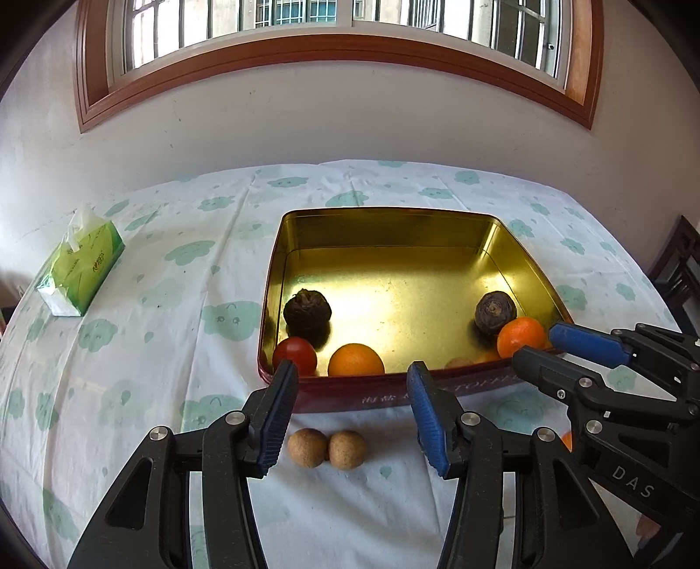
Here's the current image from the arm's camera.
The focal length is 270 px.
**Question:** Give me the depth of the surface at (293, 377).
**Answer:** Around 110 millimeters

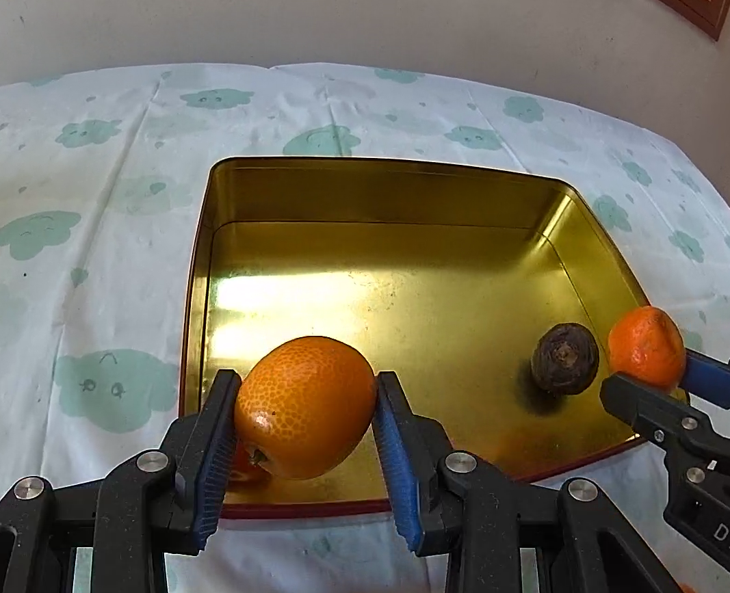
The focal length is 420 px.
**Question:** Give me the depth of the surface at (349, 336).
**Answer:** Around 214 millimeters

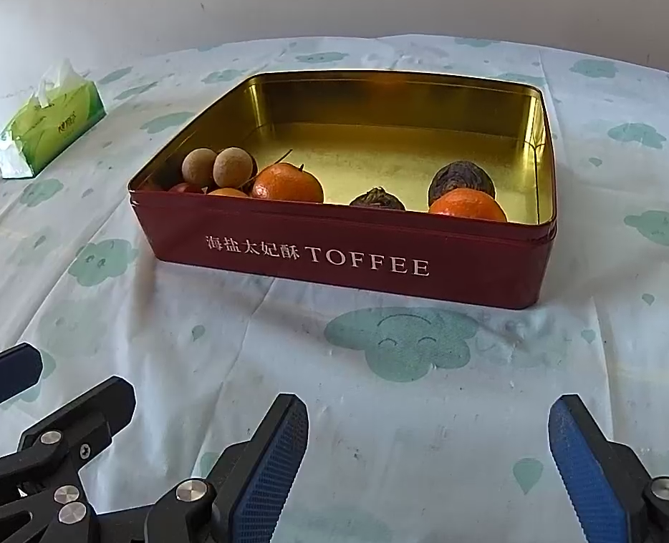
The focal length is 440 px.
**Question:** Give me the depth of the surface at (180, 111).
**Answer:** Around 448 millimeters

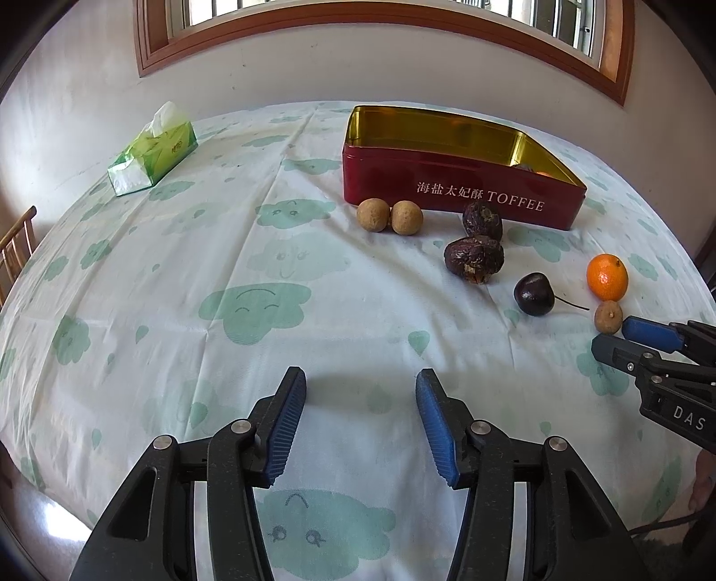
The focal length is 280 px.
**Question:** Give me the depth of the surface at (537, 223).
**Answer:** Around 215 millimeters

